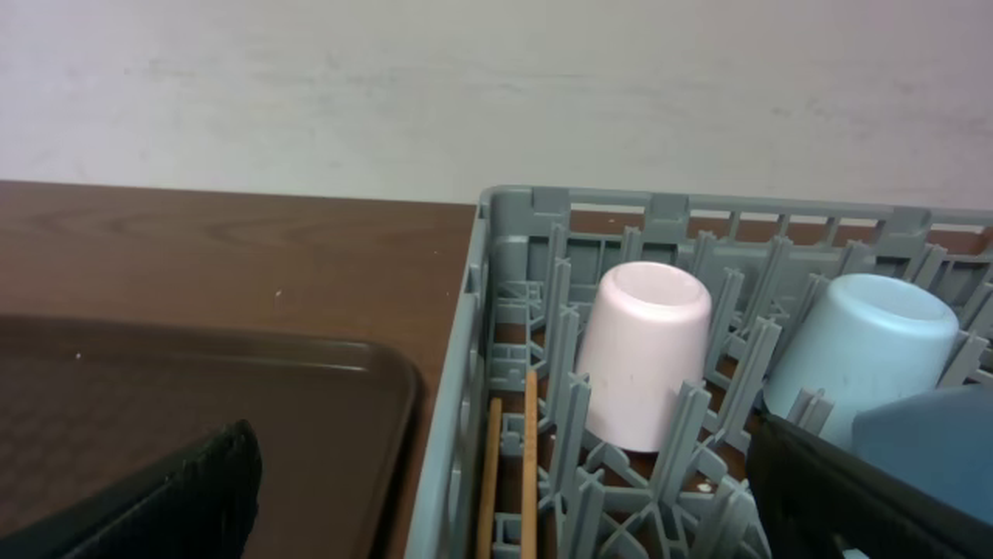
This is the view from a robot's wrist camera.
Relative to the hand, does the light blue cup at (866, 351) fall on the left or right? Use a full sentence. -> Compared with the jaws, the light blue cup at (866, 351) is off to the right.
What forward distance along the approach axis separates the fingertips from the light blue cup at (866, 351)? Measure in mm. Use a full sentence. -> The gripper's remaining advance to be level with the light blue cup at (866, 351) is 136 mm.
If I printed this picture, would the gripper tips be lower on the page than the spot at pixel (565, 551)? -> No.
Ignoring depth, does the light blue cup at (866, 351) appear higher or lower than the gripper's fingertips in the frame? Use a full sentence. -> The light blue cup at (866, 351) is higher in the frame.
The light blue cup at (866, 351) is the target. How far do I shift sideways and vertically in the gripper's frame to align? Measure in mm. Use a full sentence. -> Aligning the claw with the light blue cup at (866, 351) in the tool frame takes 182 mm to the right and 63 mm down.
